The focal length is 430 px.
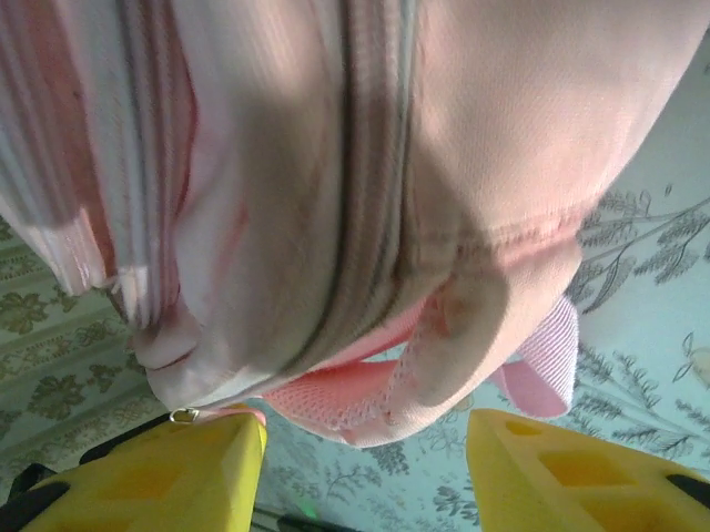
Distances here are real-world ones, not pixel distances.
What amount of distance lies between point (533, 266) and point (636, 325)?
4.07 inches

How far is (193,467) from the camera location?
0.07 metres

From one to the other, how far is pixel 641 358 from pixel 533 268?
0.11 meters

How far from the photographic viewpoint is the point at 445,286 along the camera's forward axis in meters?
0.08

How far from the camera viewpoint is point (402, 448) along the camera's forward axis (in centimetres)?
28.5

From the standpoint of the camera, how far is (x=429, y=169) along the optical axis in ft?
0.22

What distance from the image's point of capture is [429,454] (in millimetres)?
266

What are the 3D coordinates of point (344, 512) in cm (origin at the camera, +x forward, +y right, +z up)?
(39.0, -1.3, -22.4)

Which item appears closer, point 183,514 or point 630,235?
point 183,514

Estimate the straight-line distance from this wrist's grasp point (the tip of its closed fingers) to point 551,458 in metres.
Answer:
0.04

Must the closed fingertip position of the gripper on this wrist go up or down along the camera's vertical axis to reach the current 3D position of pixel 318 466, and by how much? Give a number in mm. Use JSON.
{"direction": "down", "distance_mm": 149}

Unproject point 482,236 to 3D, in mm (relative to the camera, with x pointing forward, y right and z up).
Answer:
(71, 20, 5)

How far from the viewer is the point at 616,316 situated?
6.10 inches

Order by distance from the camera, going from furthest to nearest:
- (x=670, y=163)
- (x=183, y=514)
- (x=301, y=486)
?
(x=301, y=486)
(x=670, y=163)
(x=183, y=514)

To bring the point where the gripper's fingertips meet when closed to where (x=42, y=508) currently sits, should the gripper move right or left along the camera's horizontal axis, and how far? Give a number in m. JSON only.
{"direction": "left", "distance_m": 0.044}

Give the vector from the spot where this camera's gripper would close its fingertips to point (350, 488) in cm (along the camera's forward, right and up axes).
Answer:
(27.2, -0.8, -15.3)

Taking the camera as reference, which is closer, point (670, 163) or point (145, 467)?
point (145, 467)

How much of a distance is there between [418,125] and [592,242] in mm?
116

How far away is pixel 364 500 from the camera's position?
0.35 meters

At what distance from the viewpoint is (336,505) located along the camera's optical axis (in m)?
0.40

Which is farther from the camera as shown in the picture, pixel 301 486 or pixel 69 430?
pixel 69 430

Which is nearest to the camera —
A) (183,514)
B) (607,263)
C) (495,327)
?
(183,514)

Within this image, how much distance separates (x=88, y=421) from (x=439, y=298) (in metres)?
0.75

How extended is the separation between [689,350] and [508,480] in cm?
11.1

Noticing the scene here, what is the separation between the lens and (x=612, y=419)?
169mm

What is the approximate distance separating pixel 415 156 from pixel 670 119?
0.10 m

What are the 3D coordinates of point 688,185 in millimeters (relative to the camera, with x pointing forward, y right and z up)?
(127, 98, 24)
